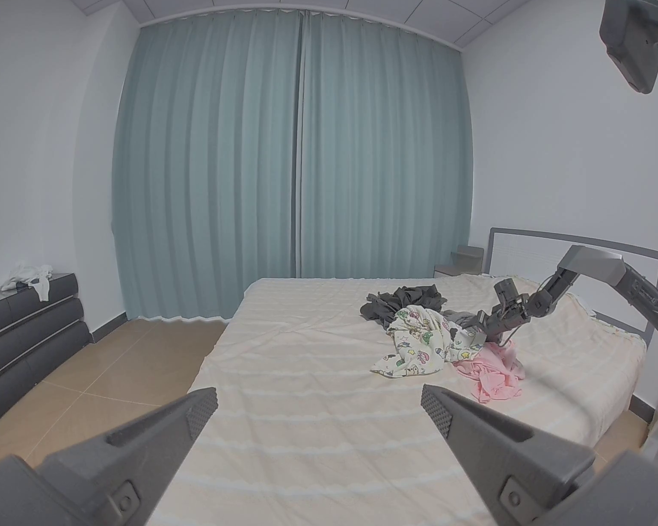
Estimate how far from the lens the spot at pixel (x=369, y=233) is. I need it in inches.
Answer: 72.1
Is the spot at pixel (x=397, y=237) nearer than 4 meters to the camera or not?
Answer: Yes.
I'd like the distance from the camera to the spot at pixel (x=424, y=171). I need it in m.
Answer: 1.851
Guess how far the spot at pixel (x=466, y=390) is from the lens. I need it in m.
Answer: 0.435
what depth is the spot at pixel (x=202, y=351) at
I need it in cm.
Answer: 125.0
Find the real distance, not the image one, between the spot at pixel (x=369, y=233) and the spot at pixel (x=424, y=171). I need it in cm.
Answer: 78.7
